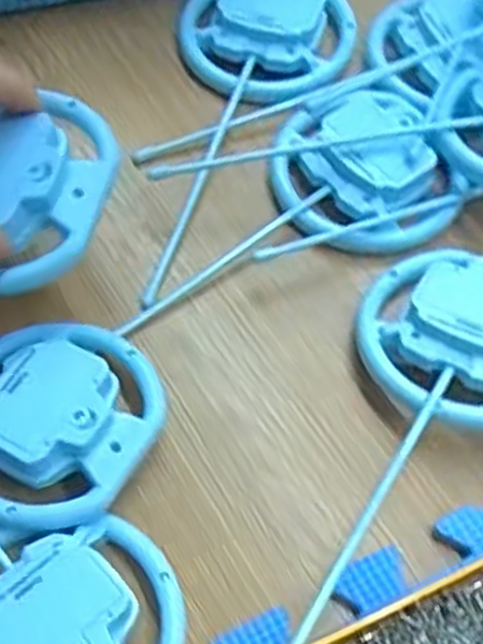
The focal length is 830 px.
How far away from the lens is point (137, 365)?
1.277 feet

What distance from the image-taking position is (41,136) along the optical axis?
368 mm

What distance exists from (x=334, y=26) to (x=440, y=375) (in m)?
0.247

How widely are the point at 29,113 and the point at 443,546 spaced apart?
0.269 meters

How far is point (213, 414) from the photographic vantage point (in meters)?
0.396

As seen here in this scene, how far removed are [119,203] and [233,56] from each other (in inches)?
5.45

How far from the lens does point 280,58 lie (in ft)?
1.679

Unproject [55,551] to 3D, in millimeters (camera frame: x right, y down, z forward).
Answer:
(-77, 95, 331)

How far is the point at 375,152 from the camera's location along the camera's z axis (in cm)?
45.4

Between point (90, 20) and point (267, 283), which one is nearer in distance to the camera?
point (267, 283)

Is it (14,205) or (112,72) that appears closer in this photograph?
(14,205)

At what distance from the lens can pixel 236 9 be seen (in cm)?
50.6

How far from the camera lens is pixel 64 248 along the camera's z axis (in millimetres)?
367

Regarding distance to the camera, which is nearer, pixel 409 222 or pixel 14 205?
pixel 14 205

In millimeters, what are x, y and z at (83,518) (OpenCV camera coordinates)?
(-68, 85, 346)

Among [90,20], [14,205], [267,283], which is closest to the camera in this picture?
[14,205]

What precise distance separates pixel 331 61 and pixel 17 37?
20.4 centimetres

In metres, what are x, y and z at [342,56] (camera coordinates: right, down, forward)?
(0.059, -0.158, 0.520)

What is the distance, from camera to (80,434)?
348 mm

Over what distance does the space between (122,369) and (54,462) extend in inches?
2.39

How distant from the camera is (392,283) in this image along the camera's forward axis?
431mm

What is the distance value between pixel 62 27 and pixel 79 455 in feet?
1.090

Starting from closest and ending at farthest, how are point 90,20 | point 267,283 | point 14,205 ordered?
point 14,205 < point 267,283 < point 90,20
